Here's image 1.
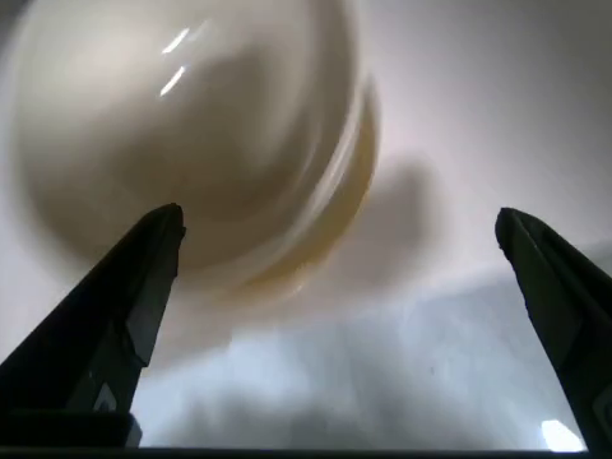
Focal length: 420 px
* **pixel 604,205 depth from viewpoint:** 6.2 inches.
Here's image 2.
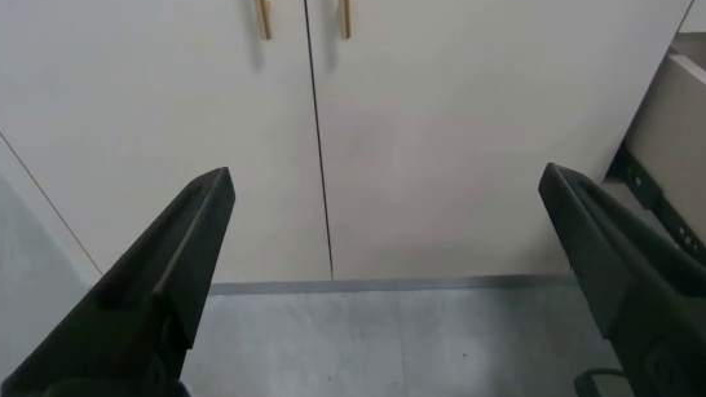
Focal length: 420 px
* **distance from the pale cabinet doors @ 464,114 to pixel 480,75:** 2.0 inches.
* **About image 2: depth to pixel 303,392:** 27.4 inches.
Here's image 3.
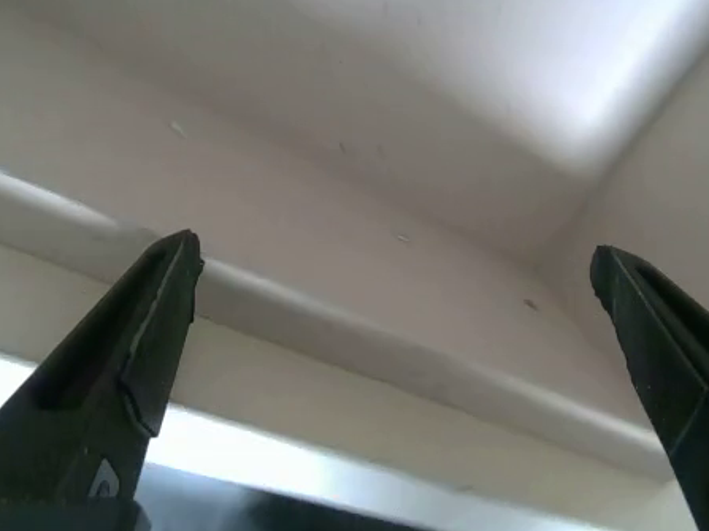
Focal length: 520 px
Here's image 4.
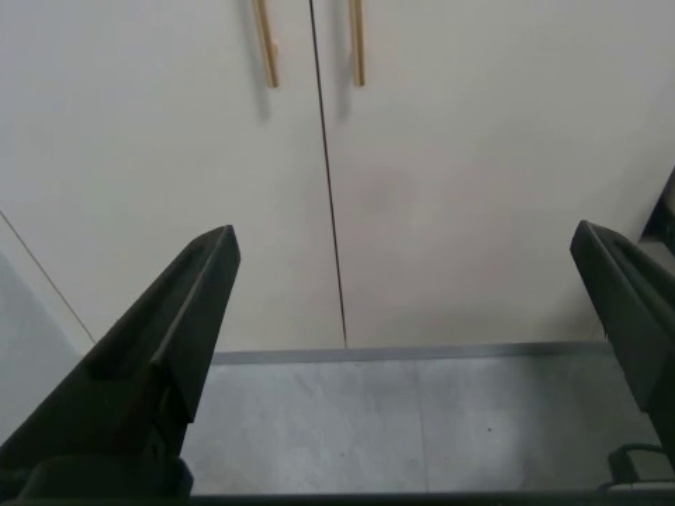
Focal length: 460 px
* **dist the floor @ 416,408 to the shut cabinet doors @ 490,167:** 17.2 inches.
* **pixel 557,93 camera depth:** 17.1 inches.
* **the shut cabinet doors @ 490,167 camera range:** 19.3 inches.
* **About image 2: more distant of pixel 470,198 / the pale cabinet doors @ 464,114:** Pixel 470,198.
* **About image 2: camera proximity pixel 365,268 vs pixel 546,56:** Pixel 546,56.
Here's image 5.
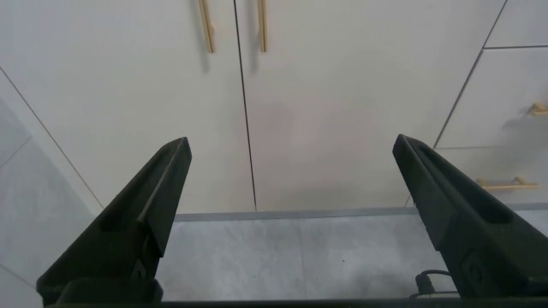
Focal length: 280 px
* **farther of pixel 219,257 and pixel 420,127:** Pixel 219,257.
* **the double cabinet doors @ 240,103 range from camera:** 19.3 inches.
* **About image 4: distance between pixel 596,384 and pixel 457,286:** 14.1 inches.
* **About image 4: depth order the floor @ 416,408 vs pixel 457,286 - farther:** The floor @ 416,408.
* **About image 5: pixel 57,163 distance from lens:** 22.3 inches.
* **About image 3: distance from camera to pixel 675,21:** 9.4 inches.
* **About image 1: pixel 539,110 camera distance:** 6.7 inches.
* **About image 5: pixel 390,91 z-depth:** 19.3 inches.
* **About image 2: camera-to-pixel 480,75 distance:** 18.3 inches.
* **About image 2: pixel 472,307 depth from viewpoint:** 31.3 inches.
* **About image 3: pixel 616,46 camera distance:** 9.6 inches.
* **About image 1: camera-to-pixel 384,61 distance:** 7.6 inches.
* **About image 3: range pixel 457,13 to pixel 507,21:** 0.9 inches.
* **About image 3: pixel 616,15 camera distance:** 9.3 inches.
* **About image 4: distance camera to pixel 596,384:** 29.4 inches.
